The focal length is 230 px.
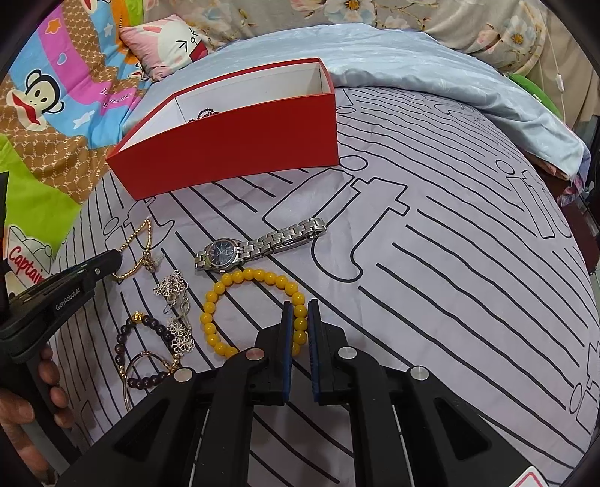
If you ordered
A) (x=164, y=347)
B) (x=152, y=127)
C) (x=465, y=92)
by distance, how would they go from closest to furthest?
1. (x=164, y=347)
2. (x=152, y=127)
3. (x=465, y=92)

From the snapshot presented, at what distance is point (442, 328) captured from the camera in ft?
0.352

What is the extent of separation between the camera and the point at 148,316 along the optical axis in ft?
0.433

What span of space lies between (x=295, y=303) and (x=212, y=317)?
52mm

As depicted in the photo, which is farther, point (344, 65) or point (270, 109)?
point (344, 65)

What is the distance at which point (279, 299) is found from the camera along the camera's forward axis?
5.25 inches

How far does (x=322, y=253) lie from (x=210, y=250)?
0.075 meters

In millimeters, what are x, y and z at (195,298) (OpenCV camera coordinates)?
(-70, 30, 140)

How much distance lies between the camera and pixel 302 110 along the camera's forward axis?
0.467ft

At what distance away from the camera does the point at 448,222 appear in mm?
141

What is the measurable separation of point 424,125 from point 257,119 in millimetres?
193

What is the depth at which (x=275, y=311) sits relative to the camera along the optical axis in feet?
0.425

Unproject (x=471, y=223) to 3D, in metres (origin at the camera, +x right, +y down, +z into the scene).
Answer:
(0.126, -0.021, 0.137)

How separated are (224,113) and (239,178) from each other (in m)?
0.065

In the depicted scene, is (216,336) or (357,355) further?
(216,336)

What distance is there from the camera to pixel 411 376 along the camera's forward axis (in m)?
0.061

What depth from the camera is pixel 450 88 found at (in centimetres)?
25.2

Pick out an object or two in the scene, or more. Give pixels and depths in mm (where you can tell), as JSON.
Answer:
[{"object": "silver watch", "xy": [259, 247], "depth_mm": 149}, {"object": "blue blanket", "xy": [431, 71]}, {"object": "silver flower chain", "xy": [176, 304]}, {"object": "box", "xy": [240, 146], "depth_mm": 168}, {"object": "yellow bead bracelet", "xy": [233, 281]}, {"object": "thin gold bangle", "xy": [146, 352]}]
